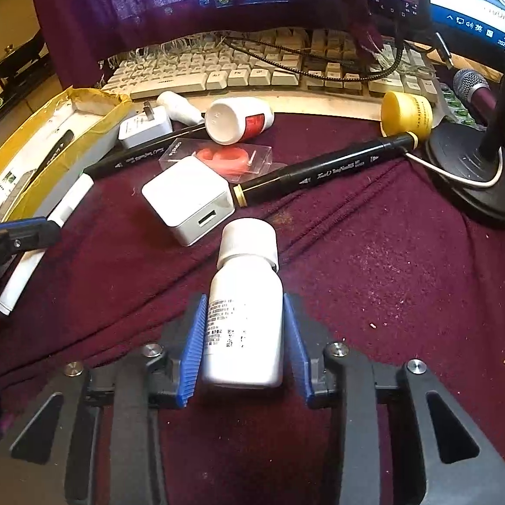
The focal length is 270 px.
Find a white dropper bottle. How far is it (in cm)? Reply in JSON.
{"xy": [243, 349], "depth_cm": 9.2}
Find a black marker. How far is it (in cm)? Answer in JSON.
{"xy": [315, 171], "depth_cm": 17.1}
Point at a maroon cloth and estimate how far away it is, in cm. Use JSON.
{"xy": [373, 247], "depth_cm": 14.5}
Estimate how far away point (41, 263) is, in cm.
18.5
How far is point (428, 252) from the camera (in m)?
0.136
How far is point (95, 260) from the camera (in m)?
0.175
